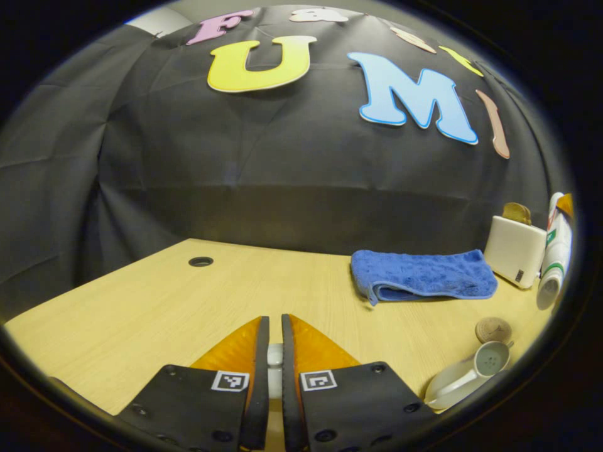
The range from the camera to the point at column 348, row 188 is 44.8 centimeters.
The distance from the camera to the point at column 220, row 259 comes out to 41.6 centimeters.
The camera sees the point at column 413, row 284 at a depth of 28.8 centimeters.
